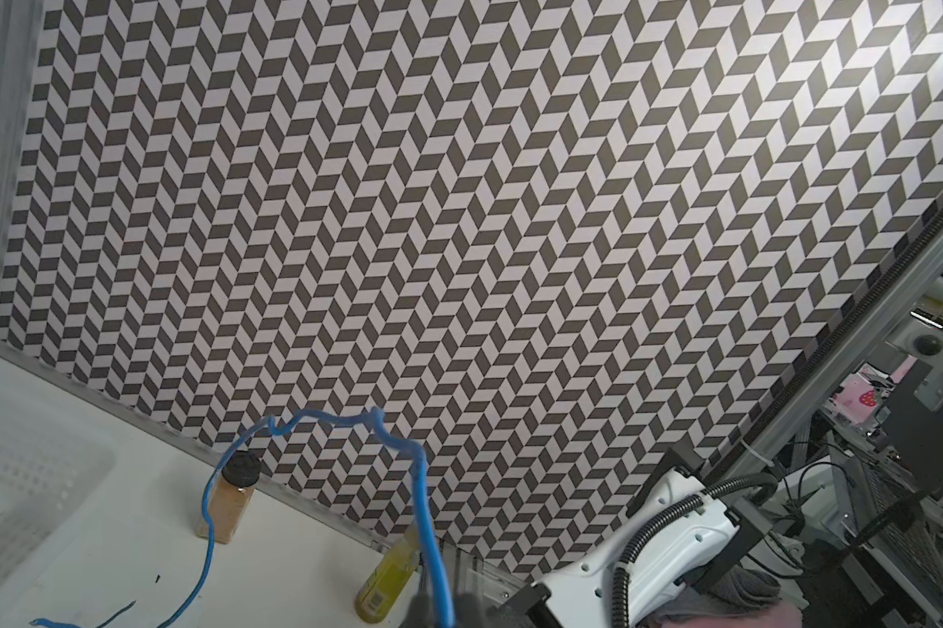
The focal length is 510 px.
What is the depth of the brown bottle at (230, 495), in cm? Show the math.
Real span ≈ 9.4 cm
Endpoints: (214, 527), (252, 452)
Span in pixels = √((252 − 214)² + (527 − 452)²) = 84 px
Distance = focal length × real span / span in pixels = 510 × 9.4 / 84 = 57.1 cm
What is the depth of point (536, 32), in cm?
54.7
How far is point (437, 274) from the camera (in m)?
0.66
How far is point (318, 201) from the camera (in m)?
0.64
